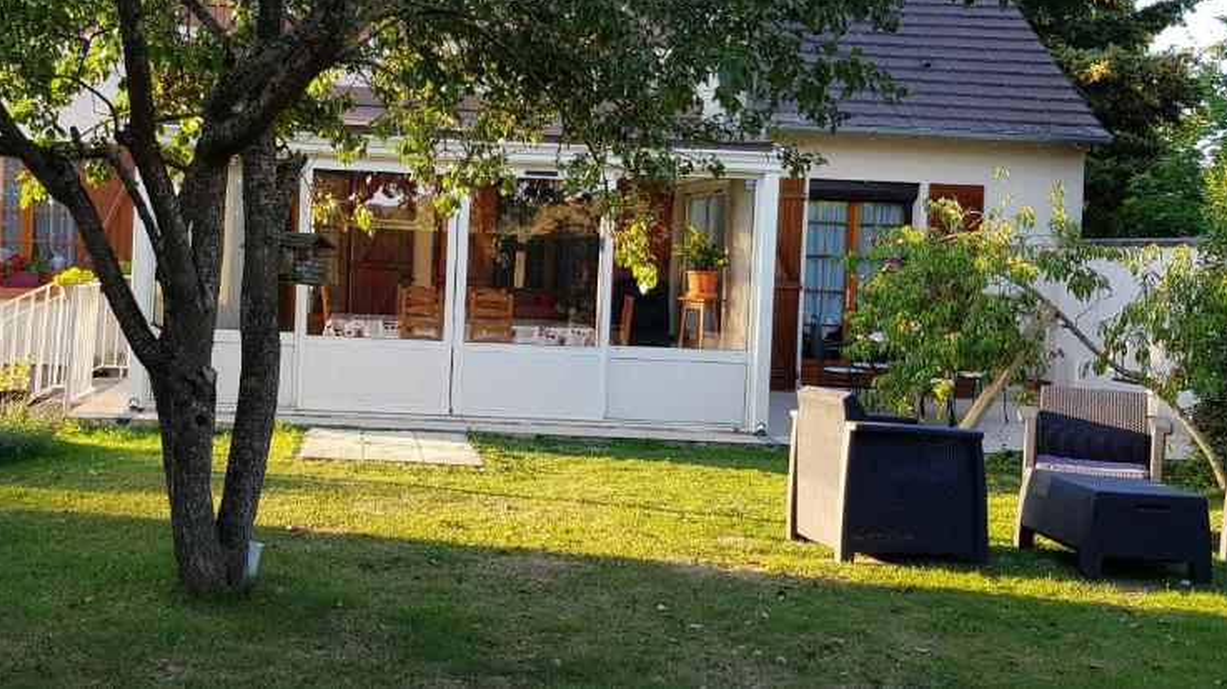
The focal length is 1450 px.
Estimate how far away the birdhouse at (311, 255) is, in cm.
652.3
